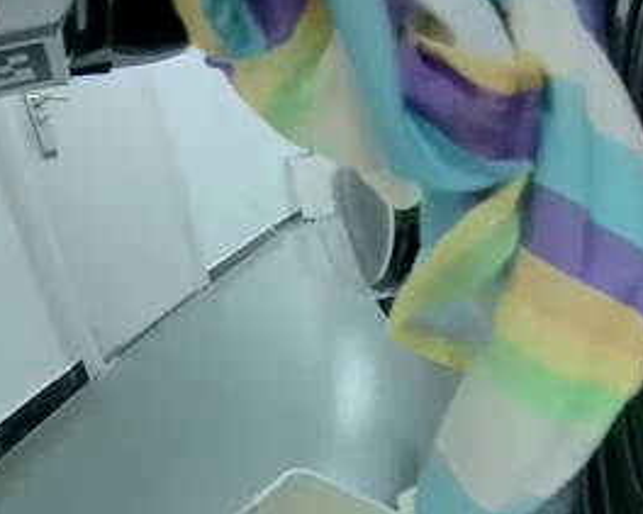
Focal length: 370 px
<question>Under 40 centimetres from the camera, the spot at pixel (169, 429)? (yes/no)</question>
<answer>no</answer>
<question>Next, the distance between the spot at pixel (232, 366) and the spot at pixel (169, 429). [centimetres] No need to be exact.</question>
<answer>34 centimetres</answer>
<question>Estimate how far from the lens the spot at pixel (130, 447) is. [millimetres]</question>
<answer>735 millimetres</answer>
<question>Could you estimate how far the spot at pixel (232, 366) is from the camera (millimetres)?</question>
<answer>1125 millimetres</answer>
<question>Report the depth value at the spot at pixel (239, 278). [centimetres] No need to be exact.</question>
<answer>219 centimetres</answer>
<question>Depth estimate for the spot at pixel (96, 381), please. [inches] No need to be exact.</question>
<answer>43 inches</answer>
